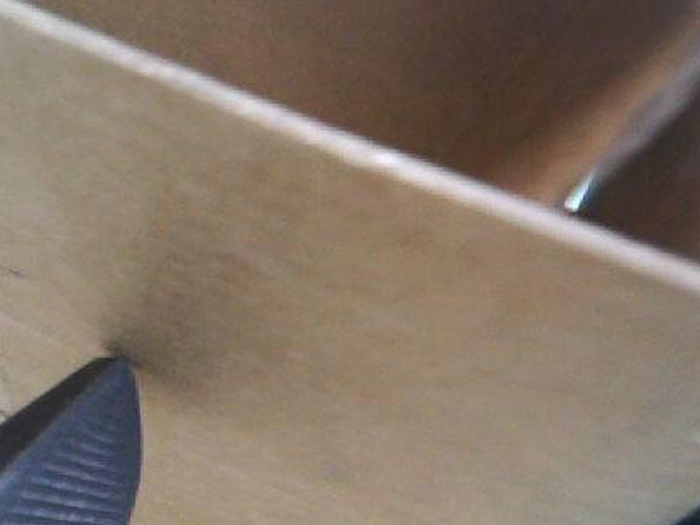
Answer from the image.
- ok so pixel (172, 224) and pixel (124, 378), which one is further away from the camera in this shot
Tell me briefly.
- The farther one is pixel (124, 378).
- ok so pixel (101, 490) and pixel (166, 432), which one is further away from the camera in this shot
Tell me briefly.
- The farther one is pixel (166, 432).
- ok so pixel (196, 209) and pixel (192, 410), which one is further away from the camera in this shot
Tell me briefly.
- The farther one is pixel (192, 410).
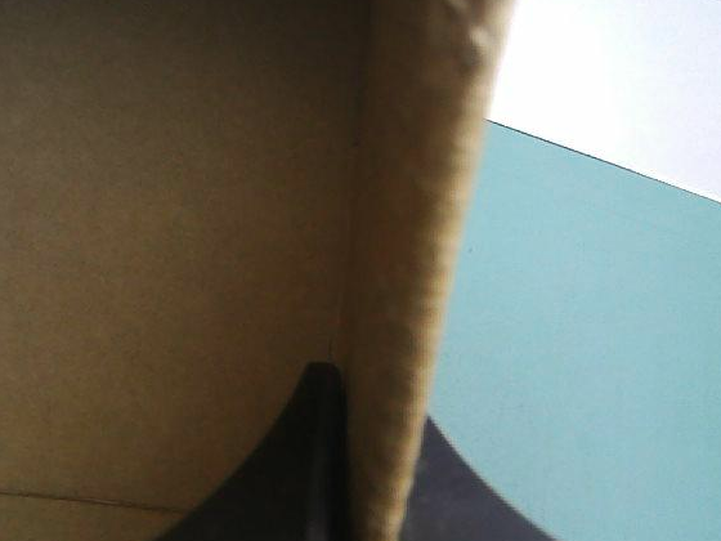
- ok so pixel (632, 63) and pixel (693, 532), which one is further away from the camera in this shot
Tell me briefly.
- The farther one is pixel (632, 63).
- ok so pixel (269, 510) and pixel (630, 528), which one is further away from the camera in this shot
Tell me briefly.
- The farther one is pixel (630, 528).
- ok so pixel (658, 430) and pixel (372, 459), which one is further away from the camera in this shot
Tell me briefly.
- The farther one is pixel (658, 430).
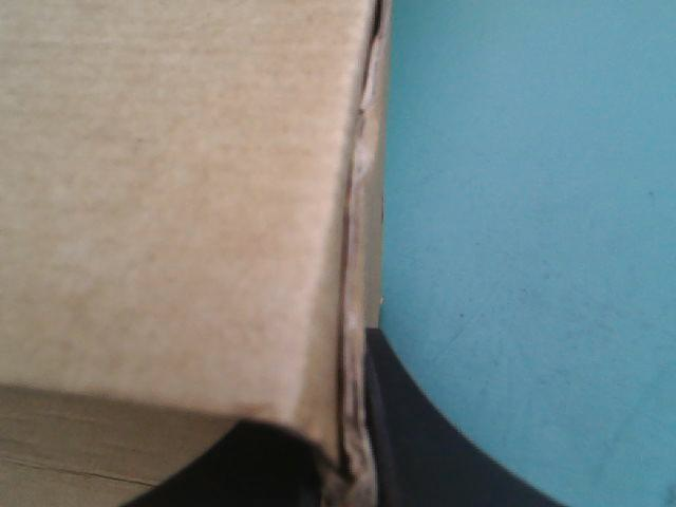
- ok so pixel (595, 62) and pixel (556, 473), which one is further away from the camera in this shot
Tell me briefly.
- The farther one is pixel (595, 62).
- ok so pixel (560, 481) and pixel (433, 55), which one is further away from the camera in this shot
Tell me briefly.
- The farther one is pixel (433, 55).
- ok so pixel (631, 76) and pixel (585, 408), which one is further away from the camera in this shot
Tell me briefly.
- The farther one is pixel (631, 76).
